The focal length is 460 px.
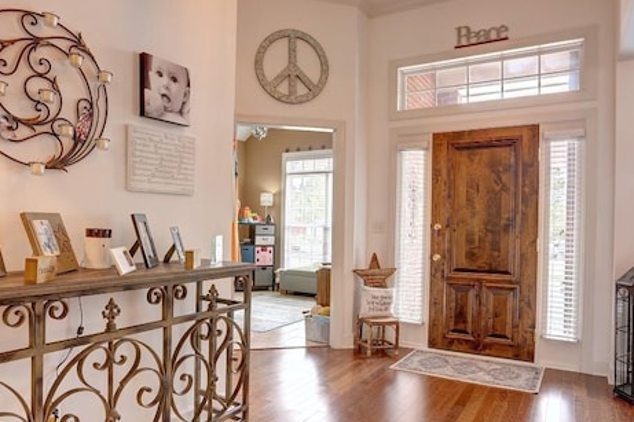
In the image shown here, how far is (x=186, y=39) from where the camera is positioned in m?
2.72

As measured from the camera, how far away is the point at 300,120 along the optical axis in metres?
4.56

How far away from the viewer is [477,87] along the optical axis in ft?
15.0

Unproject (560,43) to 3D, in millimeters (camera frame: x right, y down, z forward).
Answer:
(2177, -1501, 4207)

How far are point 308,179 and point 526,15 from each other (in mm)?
5299

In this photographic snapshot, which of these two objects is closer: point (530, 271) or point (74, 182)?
point (74, 182)

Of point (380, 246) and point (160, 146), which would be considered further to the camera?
point (380, 246)

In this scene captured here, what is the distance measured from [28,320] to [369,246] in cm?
354

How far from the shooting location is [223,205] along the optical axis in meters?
2.98

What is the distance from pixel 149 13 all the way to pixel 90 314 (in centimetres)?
160

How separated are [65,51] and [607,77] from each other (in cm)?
409

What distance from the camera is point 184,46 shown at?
2.72 m

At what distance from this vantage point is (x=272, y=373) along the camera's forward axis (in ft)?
12.7

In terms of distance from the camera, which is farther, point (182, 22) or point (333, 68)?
point (333, 68)

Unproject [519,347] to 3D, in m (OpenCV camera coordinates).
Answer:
(1.85, 1.25, 4.27)

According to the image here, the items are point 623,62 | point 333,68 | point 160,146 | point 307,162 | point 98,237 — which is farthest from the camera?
point 307,162

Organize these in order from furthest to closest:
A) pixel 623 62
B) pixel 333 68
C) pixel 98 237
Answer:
1. pixel 333 68
2. pixel 623 62
3. pixel 98 237

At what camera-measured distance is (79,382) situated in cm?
216

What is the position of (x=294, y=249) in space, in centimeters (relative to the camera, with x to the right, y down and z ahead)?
(-44, 76, 917)

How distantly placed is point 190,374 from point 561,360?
10.7 ft

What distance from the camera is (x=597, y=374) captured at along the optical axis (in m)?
3.96

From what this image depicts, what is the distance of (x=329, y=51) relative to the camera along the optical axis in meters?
4.68

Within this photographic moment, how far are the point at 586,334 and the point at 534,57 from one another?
99.7 inches
